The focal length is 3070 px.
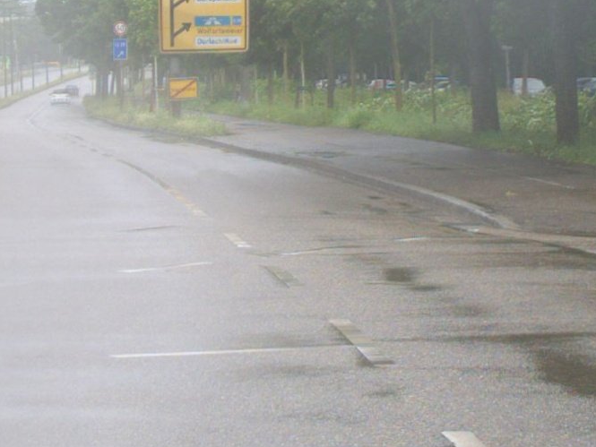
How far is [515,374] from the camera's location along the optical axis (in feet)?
50.1

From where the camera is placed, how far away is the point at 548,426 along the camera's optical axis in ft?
43.7

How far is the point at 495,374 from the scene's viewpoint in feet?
50.0

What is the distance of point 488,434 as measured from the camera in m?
12.8

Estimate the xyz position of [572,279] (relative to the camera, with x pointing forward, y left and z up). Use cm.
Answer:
(2230, -197, -39)

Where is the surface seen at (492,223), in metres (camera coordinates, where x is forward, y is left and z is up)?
(34.07, -2.14, 0.00)

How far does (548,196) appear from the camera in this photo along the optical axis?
3754 cm

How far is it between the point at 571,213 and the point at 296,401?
20.7m

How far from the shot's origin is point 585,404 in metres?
13.7

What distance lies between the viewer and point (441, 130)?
7178 centimetres

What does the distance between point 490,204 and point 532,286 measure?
15277mm

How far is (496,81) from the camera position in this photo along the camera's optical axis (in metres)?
64.1

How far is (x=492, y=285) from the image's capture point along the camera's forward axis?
21.3m

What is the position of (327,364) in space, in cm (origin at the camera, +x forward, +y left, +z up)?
(1585, -15, -72)
